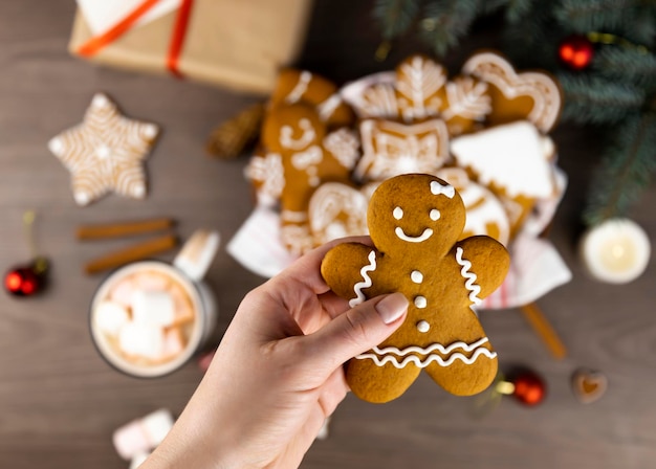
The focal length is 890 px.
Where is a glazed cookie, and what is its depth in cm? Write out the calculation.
Location: (428, 289)
Endpoints: (411, 174), (438, 383)
Apparent size = sqrt((438 - 411)**2 + (383 - 174)**2) = 211 px
Real size ~ 12.6 cm
Distance from the camera = focal length * real size / apparent size = 890 * 12.6 / 211 = 53.1 cm
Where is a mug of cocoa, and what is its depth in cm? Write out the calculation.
Location: (156, 311)
Endpoints: (108, 362), (218, 236)
Apparent size = sqrt((218 - 108)**2 + (362 - 236)**2) = 167 px
Real size ~ 12.7 cm
Distance from the camera = focal length * real size / apparent size = 890 * 12.7 / 167 = 67.7 cm
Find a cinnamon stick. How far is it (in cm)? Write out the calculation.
Location: (123, 228)
Endpoints: (77, 233), (174, 223)
Apparent size = sqrt((174 - 77)**2 + (233 - 223)**2) = 98 px
Real size ~ 8.0 cm
Distance from the camera = focal length * real size / apparent size = 890 * 8.0 / 98 = 72.7 cm
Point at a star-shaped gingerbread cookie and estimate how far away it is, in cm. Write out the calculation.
Location: (105, 152)
Endpoints: (92, 201), (115, 105)
Apparent size = sqrt((115 - 92)**2 + (201 - 105)**2) = 99 px
Real size ~ 8.1 cm
Distance from the camera = focal length * real size / apparent size = 890 * 8.1 / 99 = 72.8 cm
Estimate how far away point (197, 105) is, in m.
0.734
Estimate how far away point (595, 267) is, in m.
0.685
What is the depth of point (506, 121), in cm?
66.1
